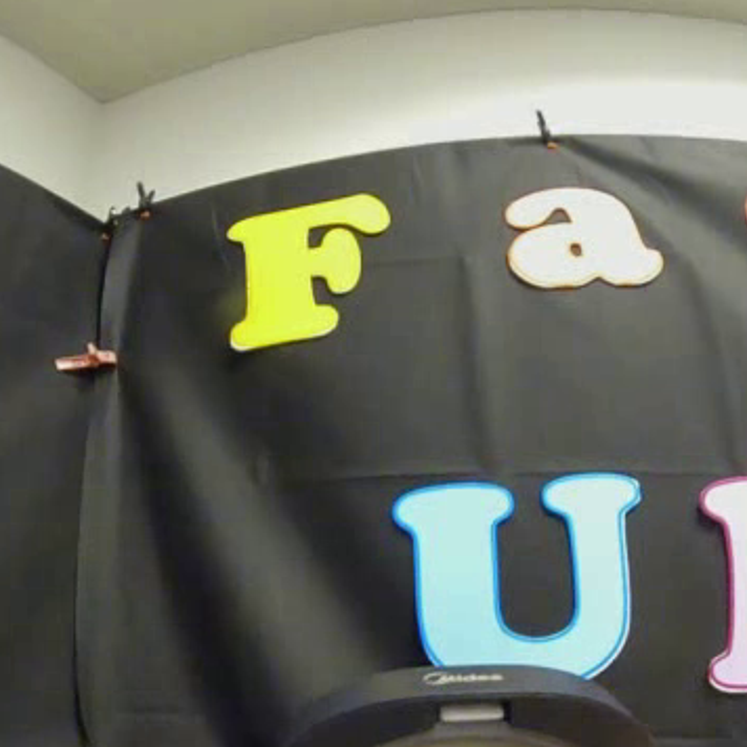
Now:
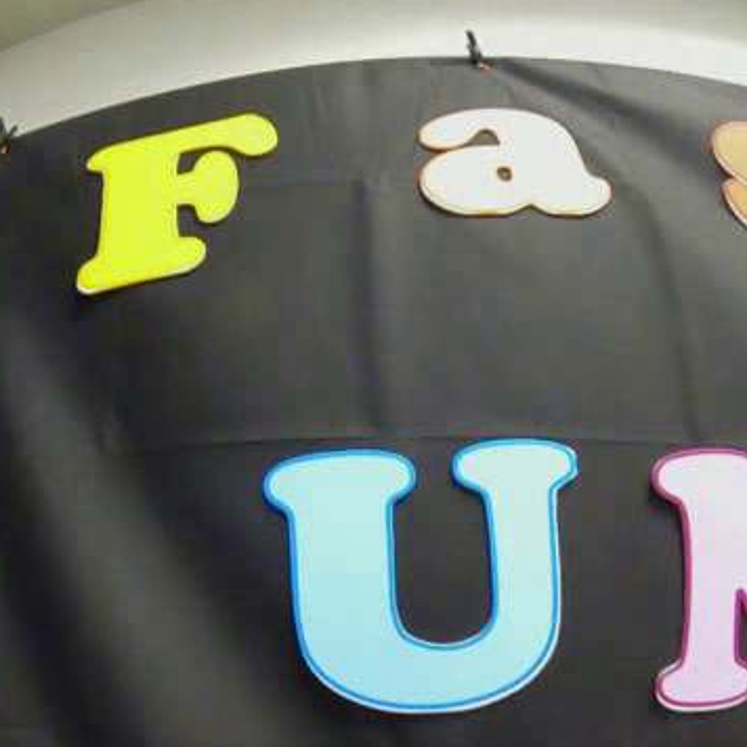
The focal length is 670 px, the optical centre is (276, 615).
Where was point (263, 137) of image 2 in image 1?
[377, 217]
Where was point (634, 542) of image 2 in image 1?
[688, 554]
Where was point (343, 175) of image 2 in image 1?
[446, 252]
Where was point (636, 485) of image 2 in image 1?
[688, 508]
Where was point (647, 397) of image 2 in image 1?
[695, 435]
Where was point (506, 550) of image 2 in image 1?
[586, 563]
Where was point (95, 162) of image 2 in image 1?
[235, 232]
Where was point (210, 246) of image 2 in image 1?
[342, 313]
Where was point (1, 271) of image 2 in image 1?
[157, 324]
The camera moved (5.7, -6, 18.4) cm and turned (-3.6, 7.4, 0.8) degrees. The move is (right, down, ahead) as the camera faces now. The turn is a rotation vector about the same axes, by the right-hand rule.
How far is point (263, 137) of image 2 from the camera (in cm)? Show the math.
Match in image 1: (377, 217)
Lens distortion: too large to triangulate
Estimated depth ≈ 71.5 cm
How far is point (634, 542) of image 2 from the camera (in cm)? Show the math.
Match in image 1: (688, 554)
Lens distortion: too large to triangulate
Estimated depth ≈ 64.1 cm
